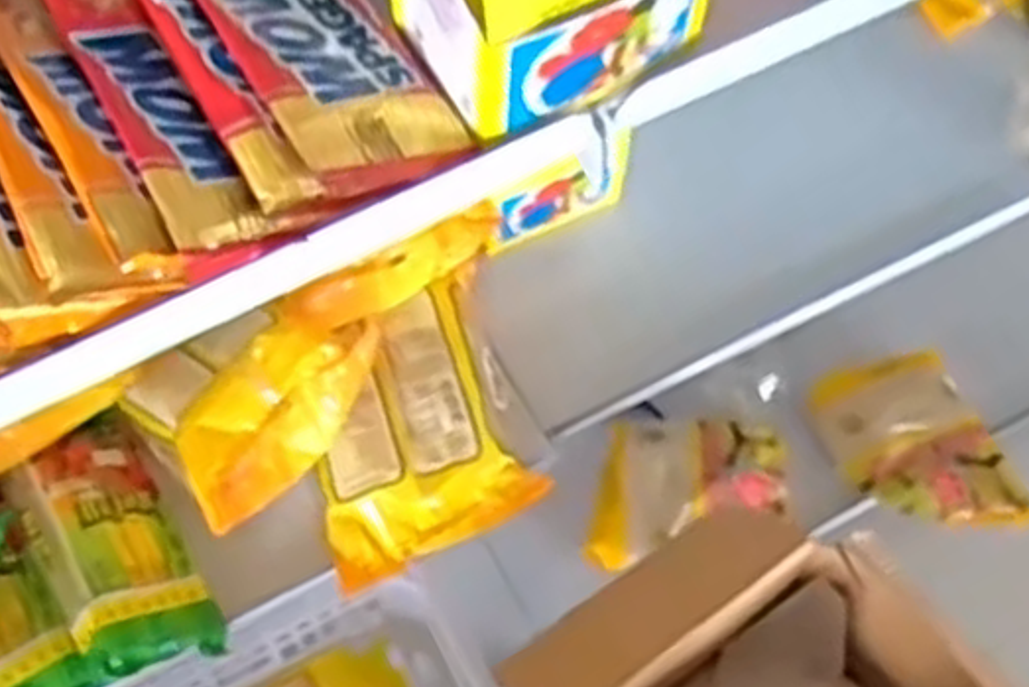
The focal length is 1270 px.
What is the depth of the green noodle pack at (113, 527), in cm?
79.2
